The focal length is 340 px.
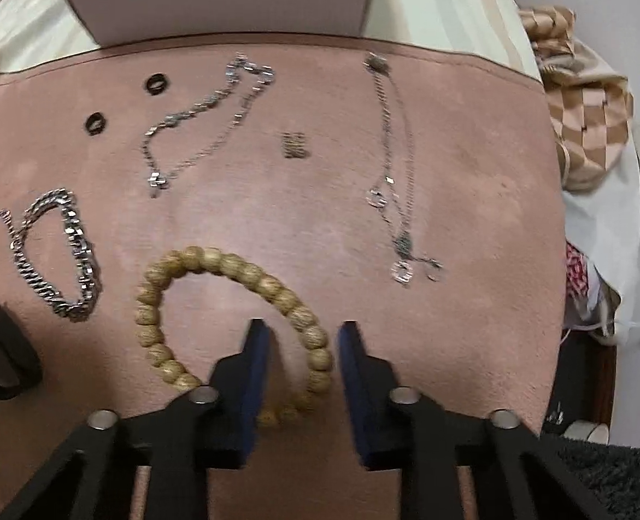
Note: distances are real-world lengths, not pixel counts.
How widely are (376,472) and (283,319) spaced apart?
0.079 metres

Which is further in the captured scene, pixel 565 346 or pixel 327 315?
pixel 565 346

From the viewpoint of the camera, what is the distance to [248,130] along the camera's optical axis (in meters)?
0.154

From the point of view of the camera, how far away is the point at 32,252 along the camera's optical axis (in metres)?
0.131

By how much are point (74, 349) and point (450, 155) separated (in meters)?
0.208

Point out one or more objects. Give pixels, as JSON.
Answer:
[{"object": "wooden bead bracelet", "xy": [173, 268]}, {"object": "thin stone-set bracelet", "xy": [206, 115]}, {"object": "fine necklace", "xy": [393, 158]}]

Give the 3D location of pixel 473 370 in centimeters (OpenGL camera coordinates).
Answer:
(6.9, -5.0, -13.5)

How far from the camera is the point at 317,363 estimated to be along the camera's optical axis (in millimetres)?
126

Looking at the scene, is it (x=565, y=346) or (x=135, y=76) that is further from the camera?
(x=565, y=346)

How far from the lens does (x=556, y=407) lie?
0.528 metres

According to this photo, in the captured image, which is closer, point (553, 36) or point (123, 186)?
point (123, 186)

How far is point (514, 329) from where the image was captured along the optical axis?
0.141 m

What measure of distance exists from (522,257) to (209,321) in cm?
15.2

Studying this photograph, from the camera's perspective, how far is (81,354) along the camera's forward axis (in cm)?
12.3

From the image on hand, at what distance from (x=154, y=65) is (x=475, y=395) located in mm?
247

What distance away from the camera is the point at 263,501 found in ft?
0.380

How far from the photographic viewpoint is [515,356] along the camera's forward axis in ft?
0.451

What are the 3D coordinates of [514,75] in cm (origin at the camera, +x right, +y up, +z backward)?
(13.7, 12.5, -18.0)
